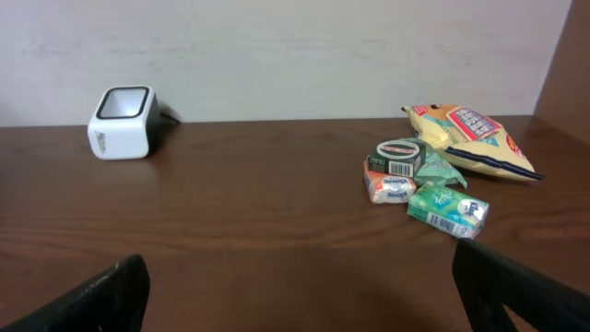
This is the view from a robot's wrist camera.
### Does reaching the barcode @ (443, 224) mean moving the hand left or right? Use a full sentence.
To line up with the barcode @ (443, 224), the gripper must shift right.

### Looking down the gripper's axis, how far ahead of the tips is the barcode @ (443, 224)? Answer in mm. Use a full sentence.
Measured along the approach axis, the fingertips are short of the barcode @ (443, 224) by 203 millimetres.

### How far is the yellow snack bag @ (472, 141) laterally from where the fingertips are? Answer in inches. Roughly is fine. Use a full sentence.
The left/right gap between the gripper fingers and the yellow snack bag @ (472, 141) measures 9 inches to the right.

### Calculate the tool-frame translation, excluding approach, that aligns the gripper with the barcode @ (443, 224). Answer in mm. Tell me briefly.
Move 168 millimetres to the right and 127 millimetres down.

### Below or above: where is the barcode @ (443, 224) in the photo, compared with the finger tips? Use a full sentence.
The barcode @ (443, 224) appears above the finger tips in the photo.

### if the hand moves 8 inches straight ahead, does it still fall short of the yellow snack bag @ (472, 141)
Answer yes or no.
yes

